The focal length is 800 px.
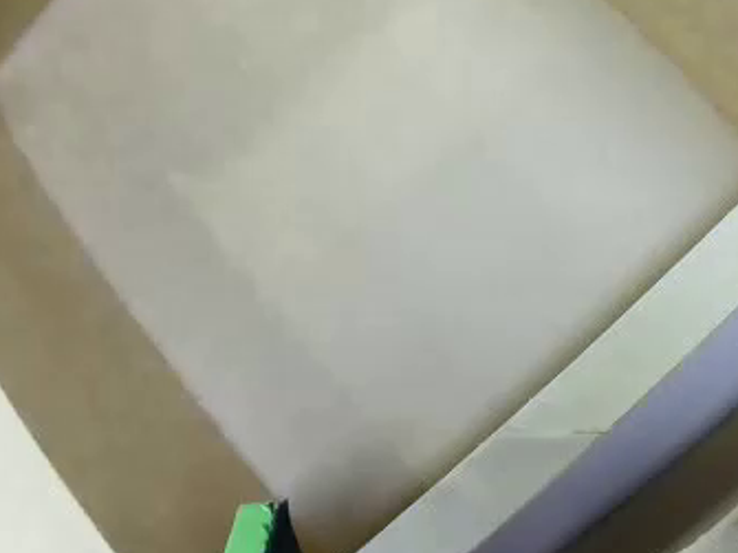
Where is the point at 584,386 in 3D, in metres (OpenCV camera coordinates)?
(0.040, 0.021, 0.145)

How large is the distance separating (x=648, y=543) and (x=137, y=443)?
0.137 metres

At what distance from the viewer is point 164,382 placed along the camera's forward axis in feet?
0.828

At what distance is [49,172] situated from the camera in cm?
28.2

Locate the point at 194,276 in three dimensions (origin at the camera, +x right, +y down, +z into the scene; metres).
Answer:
(-0.059, 0.000, 0.264)

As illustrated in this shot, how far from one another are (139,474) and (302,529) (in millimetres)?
68

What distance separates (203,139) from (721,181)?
0.169 m

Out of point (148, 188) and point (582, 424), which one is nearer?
point (582, 424)

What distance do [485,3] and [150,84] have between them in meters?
0.120

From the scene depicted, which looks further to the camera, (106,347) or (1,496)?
(106,347)

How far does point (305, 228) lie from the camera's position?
256mm

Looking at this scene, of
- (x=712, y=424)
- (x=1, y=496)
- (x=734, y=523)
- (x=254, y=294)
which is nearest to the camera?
(x=734, y=523)

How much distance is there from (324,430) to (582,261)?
0.096 meters

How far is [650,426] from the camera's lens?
0.226m

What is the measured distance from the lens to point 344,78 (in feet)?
0.841

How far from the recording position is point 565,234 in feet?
0.773

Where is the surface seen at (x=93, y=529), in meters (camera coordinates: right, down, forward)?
(-0.065, 0.058, 0.172)

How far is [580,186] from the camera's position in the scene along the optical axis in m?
0.236

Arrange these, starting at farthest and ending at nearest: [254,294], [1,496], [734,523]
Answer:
[254,294] → [1,496] → [734,523]

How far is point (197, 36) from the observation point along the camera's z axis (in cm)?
27.0

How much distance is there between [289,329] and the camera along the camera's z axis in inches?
10.05

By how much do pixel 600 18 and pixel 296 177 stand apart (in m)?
0.110

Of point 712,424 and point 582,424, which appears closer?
point 582,424
